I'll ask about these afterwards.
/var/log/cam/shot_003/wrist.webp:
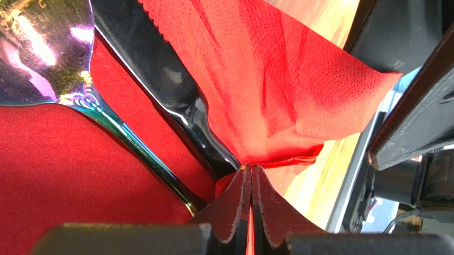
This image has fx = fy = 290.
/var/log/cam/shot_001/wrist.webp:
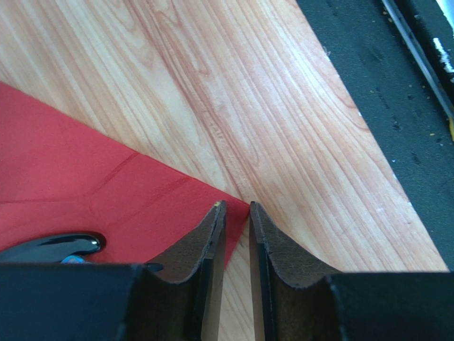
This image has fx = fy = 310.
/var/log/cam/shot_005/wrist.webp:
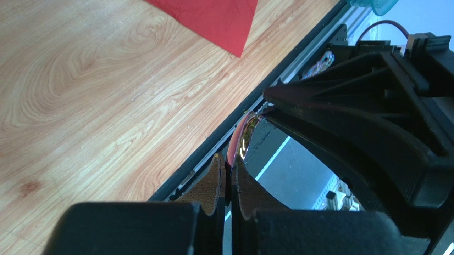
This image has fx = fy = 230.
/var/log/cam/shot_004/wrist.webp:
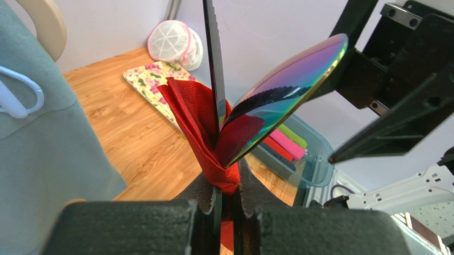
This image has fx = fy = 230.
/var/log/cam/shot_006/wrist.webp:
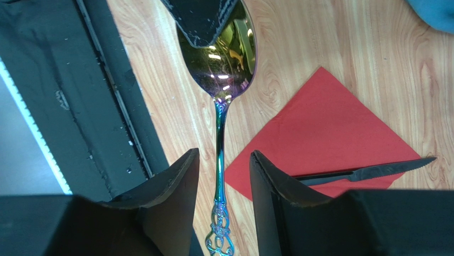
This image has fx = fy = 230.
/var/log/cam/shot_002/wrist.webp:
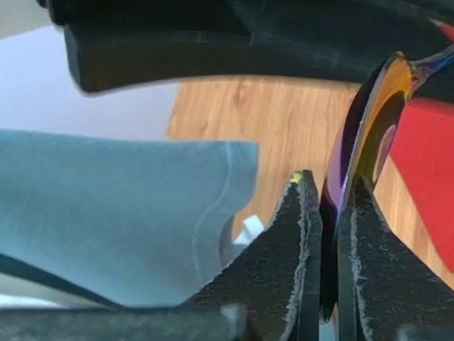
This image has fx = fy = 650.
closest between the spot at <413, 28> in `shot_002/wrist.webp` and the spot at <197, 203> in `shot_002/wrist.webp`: The spot at <413, 28> in `shot_002/wrist.webp`.
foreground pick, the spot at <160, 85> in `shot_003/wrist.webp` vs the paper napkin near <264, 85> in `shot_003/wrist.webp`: The spot at <160, 85> in `shot_003/wrist.webp`.
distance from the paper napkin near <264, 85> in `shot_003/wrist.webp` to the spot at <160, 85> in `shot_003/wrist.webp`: 5.3 centimetres.
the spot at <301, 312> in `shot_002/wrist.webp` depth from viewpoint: 7.7 centimetres.
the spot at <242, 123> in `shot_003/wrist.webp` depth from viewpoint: 14.8 centimetres.
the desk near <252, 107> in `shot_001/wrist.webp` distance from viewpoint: 14.9 centimetres.
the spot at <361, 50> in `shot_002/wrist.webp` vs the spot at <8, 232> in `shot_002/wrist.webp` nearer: The spot at <361, 50> in `shot_002/wrist.webp`.
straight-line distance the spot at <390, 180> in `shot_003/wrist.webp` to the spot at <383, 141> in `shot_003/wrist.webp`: 31.1 centimetres.
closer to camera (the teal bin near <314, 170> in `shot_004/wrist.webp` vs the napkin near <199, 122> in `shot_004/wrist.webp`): The napkin.
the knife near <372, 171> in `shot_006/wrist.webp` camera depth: 32.2 centimetres.
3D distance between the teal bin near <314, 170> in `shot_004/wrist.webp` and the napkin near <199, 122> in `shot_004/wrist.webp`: 77.7 centimetres.
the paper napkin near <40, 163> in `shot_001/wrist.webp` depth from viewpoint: 17.6 centimetres.
